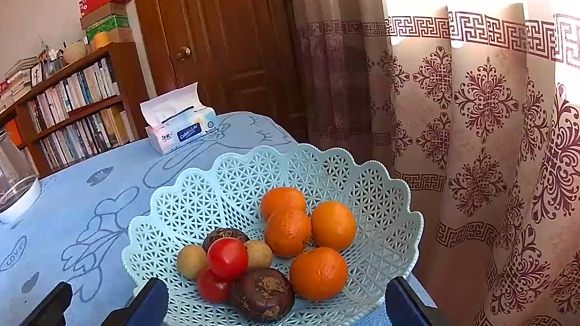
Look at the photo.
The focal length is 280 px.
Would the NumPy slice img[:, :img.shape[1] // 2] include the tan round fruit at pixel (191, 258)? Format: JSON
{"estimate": "yes"}
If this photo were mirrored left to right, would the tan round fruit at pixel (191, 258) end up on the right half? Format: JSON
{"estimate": "yes"}
